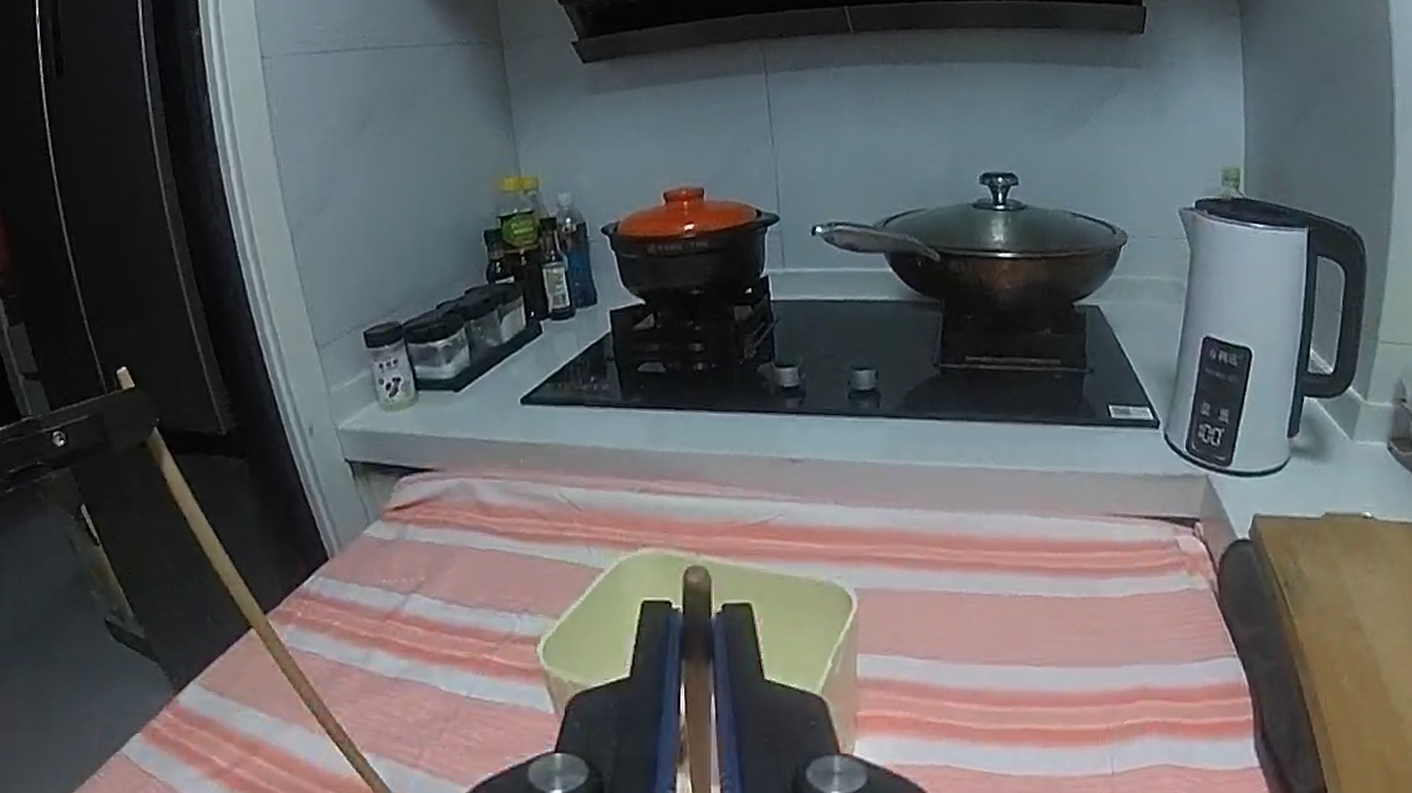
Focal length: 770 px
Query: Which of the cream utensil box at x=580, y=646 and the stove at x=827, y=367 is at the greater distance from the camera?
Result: My answer is the stove.
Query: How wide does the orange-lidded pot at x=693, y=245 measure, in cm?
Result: Probably around 20.4 cm.
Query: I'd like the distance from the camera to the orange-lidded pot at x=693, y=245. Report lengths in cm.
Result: It's about 95.1 cm away.
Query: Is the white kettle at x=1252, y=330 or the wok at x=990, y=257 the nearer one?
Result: The white kettle sits closer.
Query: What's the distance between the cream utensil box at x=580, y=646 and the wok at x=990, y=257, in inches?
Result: Estimated: 23.1 in.
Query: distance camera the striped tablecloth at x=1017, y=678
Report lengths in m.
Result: 0.495 m or so.
